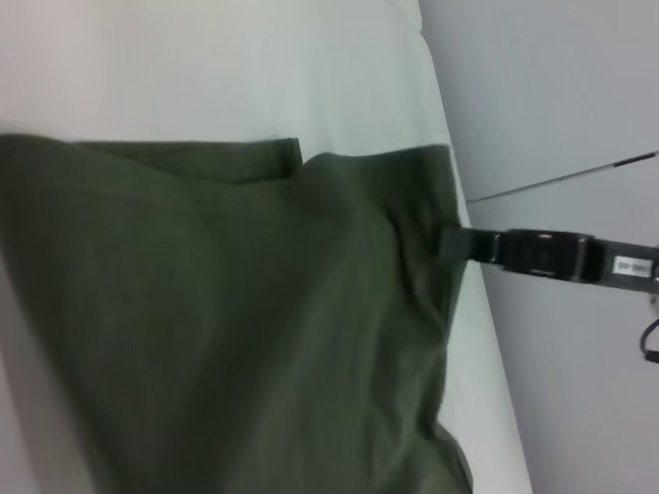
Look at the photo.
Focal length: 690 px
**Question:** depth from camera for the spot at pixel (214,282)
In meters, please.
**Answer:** 0.298 meters.

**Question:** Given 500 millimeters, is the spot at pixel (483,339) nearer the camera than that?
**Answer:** No.

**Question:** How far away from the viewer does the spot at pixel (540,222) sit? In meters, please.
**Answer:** 0.768 meters.

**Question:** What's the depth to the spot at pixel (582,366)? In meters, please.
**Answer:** 0.754 meters.

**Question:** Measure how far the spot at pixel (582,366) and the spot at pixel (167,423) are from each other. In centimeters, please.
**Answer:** 61.3 centimeters.

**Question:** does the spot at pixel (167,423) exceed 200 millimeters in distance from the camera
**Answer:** Yes.

